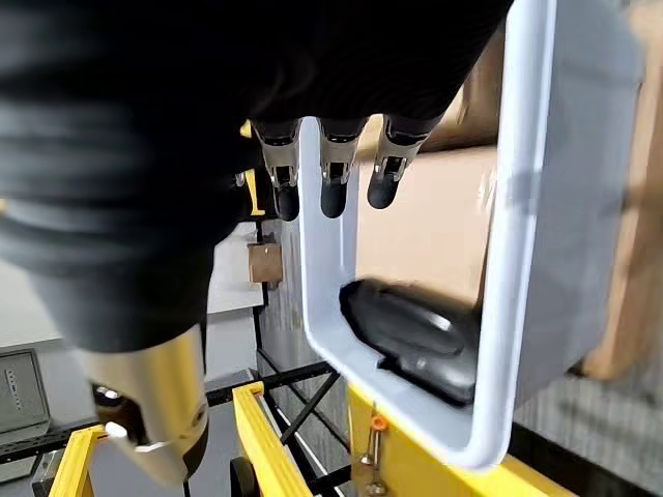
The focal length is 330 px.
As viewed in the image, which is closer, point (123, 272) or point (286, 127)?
point (123, 272)

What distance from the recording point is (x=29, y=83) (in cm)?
4.9

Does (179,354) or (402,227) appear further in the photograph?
(402,227)

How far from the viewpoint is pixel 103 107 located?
5.0cm

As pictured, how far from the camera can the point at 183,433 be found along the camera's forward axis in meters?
0.103

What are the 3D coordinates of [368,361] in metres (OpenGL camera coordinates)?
(0.077, -0.144, -0.483)

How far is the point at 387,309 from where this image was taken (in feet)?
1.515

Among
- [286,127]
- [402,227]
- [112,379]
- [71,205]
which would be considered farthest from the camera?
[402,227]

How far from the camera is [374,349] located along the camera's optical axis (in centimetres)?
49.5

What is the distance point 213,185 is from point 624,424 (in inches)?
28.28

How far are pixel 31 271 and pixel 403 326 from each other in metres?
0.426

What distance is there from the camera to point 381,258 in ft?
1.600

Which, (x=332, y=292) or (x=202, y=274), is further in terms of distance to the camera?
(x=332, y=292)

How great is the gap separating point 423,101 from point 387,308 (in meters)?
0.381

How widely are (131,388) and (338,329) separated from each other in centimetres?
48.9

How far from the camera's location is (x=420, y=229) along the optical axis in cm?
41.7

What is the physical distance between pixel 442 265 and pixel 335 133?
12.22 inches

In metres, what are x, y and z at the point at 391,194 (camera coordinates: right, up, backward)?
(0.041, 0.039, -0.179)

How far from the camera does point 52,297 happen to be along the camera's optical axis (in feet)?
0.208

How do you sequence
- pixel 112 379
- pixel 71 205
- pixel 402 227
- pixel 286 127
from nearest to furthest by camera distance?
pixel 71 205 → pixel 112 379 → pixel 286 127 → pixel 402 227

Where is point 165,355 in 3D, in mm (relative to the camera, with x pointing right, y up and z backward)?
(-35, -22, -77)

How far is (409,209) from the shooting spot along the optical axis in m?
0.427
